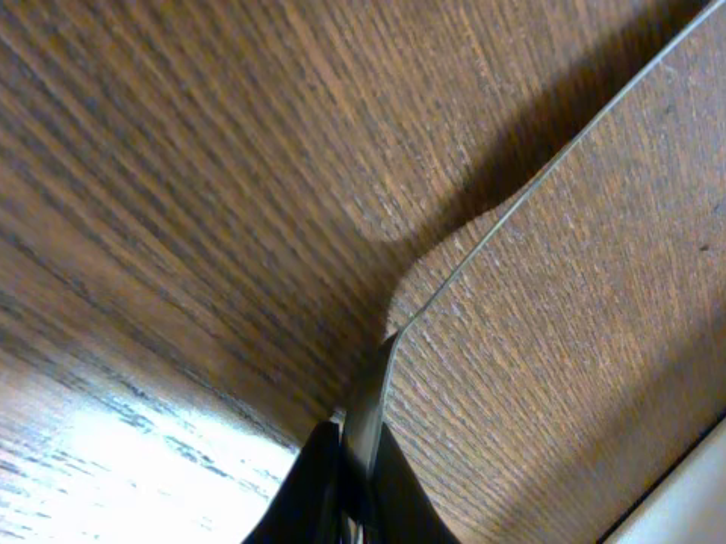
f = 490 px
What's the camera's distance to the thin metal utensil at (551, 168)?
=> 9.6 centimeters
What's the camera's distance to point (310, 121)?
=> 7.1 centimeters
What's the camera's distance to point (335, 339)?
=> 8.9 centimeters
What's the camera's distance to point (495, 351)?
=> 11.1 centimeters
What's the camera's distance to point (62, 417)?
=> 7.2 centimeters
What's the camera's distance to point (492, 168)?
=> 9.0 centimeters
